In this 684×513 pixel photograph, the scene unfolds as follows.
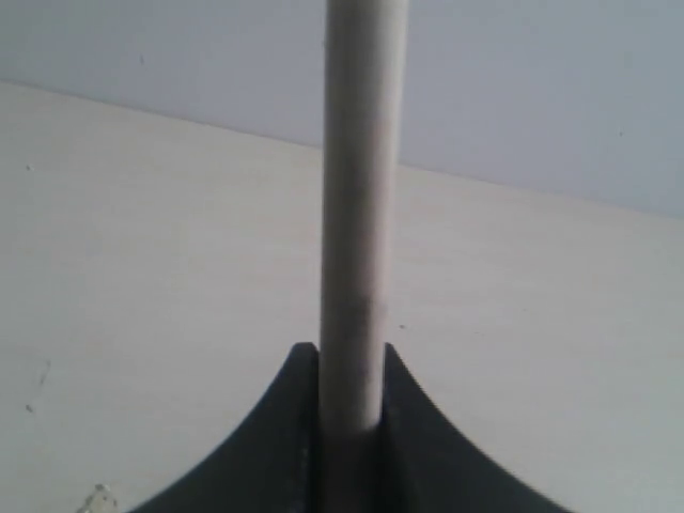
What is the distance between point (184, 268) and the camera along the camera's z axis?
316 millimetres

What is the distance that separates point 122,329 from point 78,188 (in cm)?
13.0

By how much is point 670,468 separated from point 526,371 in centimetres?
8.8

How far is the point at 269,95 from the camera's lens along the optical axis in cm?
46.8

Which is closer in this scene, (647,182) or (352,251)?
(352,251)

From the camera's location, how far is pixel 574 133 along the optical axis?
52.7 cm

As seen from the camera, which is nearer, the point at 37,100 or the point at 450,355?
the point at 450,355

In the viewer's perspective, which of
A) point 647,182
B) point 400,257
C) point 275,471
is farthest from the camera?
point 647,182

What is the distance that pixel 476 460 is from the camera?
74 millimetres

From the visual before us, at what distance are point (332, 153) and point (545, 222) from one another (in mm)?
479

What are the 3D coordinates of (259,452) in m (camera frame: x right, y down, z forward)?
(-0.011, 0.031, 0.075)

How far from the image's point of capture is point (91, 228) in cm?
32.2

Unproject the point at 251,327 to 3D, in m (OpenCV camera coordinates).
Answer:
(-0.049, 0.051, 0.293)

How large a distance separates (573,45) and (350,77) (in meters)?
0.474

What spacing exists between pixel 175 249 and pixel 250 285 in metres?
0.053

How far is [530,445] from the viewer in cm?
28.0

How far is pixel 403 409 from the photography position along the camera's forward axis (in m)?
0.088

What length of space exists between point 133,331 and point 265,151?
239 mm

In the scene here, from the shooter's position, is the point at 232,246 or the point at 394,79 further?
the point at 232,246

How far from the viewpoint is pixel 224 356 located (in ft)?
0.892

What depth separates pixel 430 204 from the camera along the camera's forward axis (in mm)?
475

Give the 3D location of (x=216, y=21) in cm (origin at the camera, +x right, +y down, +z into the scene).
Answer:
(-9.9, -17.2, 42.6)

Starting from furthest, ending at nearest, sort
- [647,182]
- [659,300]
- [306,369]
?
[647,182], [659,300], [306,369]
